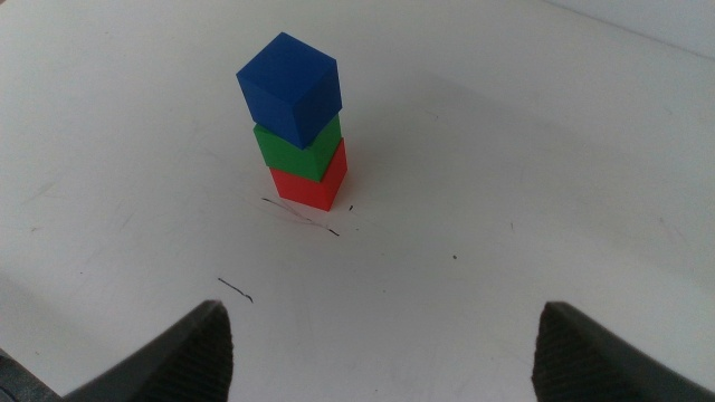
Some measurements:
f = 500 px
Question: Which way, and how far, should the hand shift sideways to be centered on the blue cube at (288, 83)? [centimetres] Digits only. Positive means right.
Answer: -5.3

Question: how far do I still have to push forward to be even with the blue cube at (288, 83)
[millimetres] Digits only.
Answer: 248

